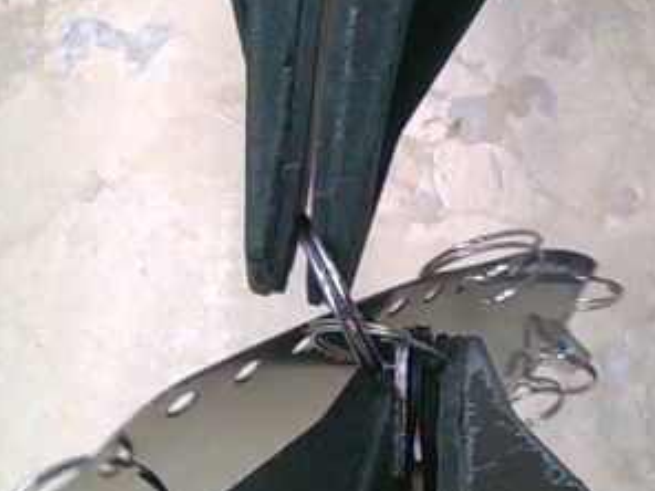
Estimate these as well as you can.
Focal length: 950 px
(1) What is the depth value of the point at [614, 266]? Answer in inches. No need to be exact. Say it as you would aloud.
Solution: fourteen inches
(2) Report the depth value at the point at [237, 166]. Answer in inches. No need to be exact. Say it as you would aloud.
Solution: seventeen inches
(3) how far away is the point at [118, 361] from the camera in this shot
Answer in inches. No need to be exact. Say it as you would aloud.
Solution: sixteen inches
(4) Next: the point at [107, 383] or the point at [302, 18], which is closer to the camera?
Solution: the point at [302, 18]
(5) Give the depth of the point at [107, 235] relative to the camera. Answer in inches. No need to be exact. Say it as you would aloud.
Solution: seventeen inches
